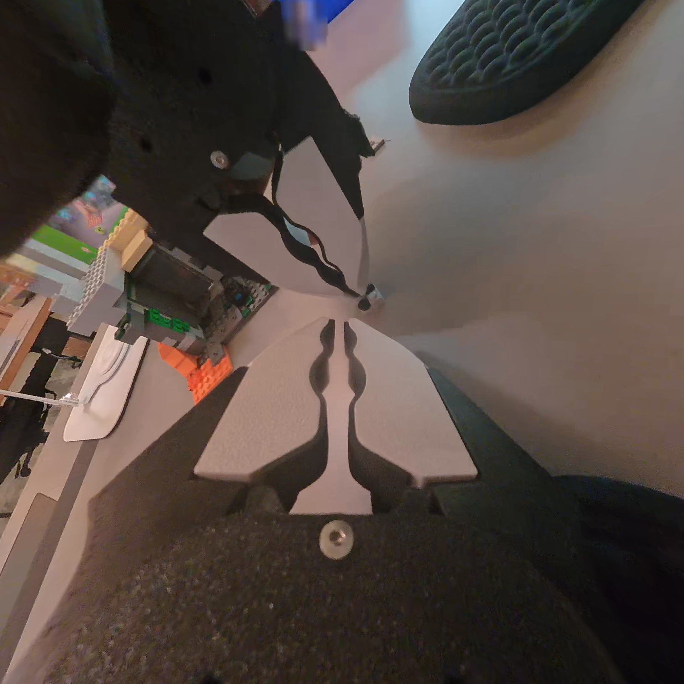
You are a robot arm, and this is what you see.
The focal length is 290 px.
- The colourful box seen at x=68, y=241 further away than the flat white sheet seen at x=107, y=384?
- yes
- Which would the camera see as farther away: the point at x=23, y=33 or the point at x=681, y=301?
- the point at x=681, y=301
- What's the distance between the flat white sheet seen at x=107, y=384 and the point at x=23, y=33?
- about 0.45 meters
- Which is the more faraway one, the point at x=118, y=648 or the point at x=643, y=512?
- the point at x=643, y=512
- camera to the point at x=594, y=206 distance pls
- about 0.14 meters
- Report the point-to-point distance between the point at x=594, y=206 and the colourful box seen at x=68, y=241.
- about 0.62 meters
